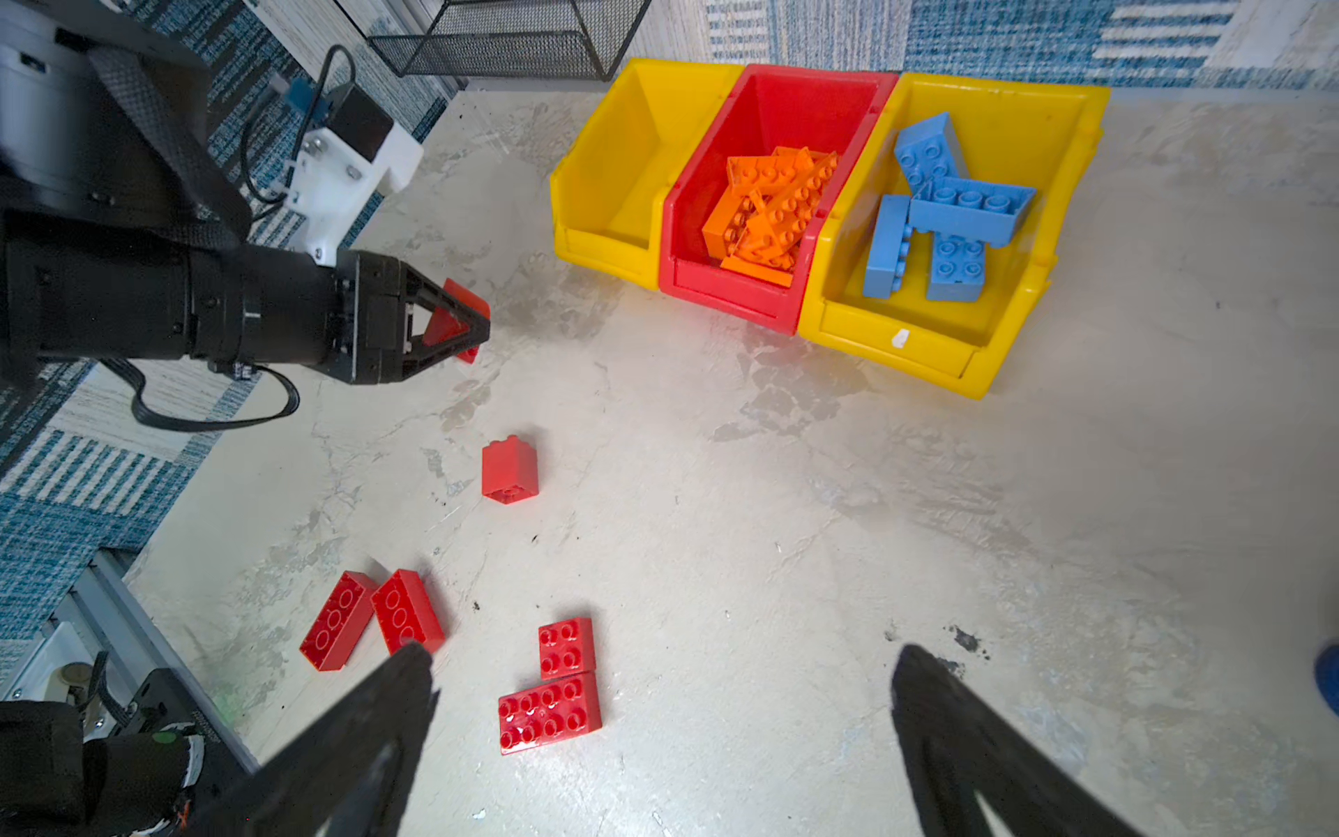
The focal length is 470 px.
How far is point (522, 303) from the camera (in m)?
0.48
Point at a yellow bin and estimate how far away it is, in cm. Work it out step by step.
Pixel: (1029, 129)
Endpoints: (896, 367), (997, 82)
Apparent span = sqrt((997 - 896)**2 + (367 - 82)**2) = 302 px
Actual span ~ 18.2 cm
Depth = focal length * actual span / apparent span = 470 * 18.2 / 302 = 28.3 cm
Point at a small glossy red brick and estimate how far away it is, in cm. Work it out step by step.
Pixel: (565, 637)
Endpoints: (539, 652), (594, 646)
Apparent span = sqrt((594 - 539)**2 + (652 - 646)**2) = 55 px
Actual span ~ 3.7 cm
Depth = focal length * actual span / apparent span = 470 * 3.7 / 55 = 31.6 cm
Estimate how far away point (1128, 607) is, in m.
0.25
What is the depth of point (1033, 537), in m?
0.27
